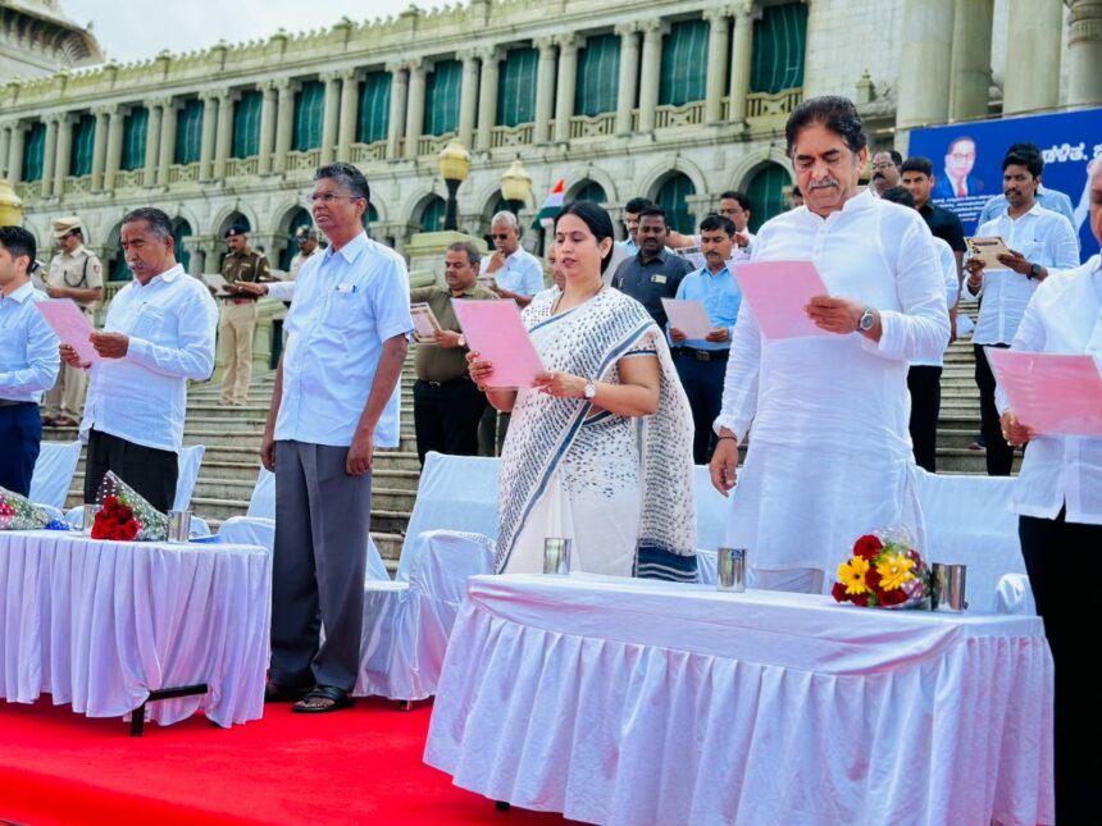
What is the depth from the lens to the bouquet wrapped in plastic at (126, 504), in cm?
544.5
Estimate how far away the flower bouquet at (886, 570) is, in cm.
350.8
